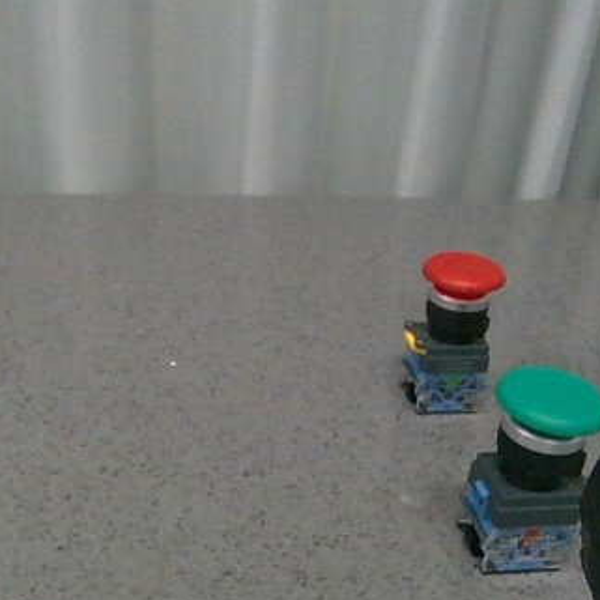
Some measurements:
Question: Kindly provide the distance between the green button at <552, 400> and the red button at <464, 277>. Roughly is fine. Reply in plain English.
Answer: They're about 10 cm apart.

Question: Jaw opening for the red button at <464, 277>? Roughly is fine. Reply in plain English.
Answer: Looks like 4 cm.

